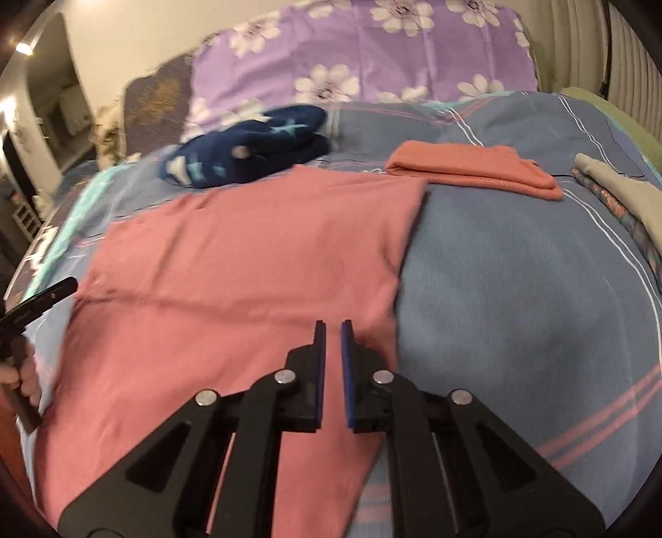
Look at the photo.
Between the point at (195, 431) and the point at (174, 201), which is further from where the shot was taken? point at (174, 201)
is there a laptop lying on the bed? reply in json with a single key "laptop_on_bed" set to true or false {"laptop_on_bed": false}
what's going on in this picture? a black two-fingered gripper is held over a bed where a salmon pink piece of fabric is spread out, with several folded clothes or cloths and some pillows around it.
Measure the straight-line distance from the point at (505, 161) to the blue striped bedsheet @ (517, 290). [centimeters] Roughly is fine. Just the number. 19
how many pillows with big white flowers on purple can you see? just one
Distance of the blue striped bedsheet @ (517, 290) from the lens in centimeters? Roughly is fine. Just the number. 14
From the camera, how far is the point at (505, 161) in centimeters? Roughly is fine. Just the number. 24
